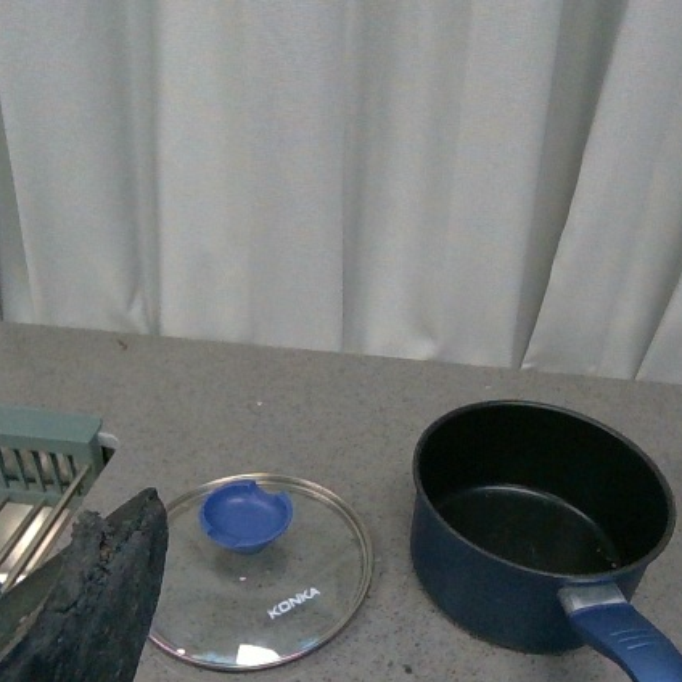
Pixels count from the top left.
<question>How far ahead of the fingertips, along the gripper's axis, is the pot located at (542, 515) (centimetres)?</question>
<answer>The approach depth from the fingertips to the pot located at (542, 515) is about 31.5 cm.</answer>
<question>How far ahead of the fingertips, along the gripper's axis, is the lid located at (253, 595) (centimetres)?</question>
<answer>The approach depth from the fingertips to the lid located at (253, 595) is about 23.0 cm.</answer>
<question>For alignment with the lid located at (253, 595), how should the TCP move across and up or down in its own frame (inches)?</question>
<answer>The sideways and vertical offset from the gripper's axis to the lid located at (253, 595) is 3.5 in left and 10.6 in down.</answer>
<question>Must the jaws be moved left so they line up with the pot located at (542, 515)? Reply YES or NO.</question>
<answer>NO</answer>
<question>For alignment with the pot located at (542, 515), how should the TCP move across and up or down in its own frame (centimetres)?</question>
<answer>To line the gripper up with the pot located at (542, 515) in its own frame, it should move 12.8 cm right and 27.0 cm down.</answer>
